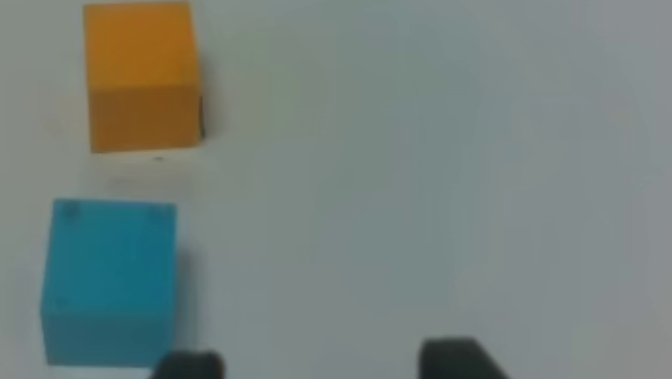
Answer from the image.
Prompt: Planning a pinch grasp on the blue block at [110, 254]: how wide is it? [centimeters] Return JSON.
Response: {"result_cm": 4.0}

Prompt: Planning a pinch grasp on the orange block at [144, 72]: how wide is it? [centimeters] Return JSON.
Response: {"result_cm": 3.9}

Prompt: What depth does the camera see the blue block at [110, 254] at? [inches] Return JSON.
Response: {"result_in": 14.3}

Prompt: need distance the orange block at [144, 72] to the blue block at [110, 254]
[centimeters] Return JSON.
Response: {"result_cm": 7.3}

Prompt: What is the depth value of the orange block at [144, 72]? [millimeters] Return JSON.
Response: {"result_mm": 405}

